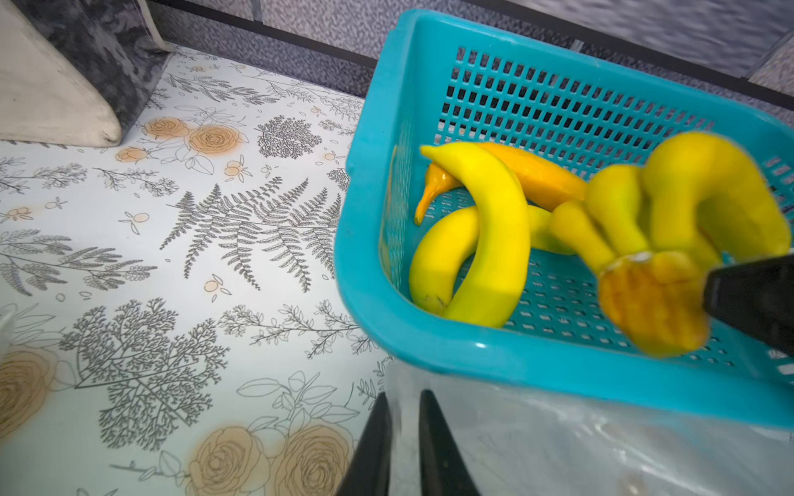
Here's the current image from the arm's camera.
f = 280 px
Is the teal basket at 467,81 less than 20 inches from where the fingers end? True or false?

true

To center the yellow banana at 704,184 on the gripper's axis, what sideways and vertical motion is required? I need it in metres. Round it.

The gripper should go 0.13 metres to the right and 0.06 metres up.

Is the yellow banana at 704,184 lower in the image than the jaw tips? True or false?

False.

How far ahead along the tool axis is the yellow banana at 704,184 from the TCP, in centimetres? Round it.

Something like 6 centimetres.

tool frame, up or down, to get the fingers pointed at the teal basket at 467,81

To aim directly at the teal basket at 467,81, the end effector must shift, in its own frame, up.

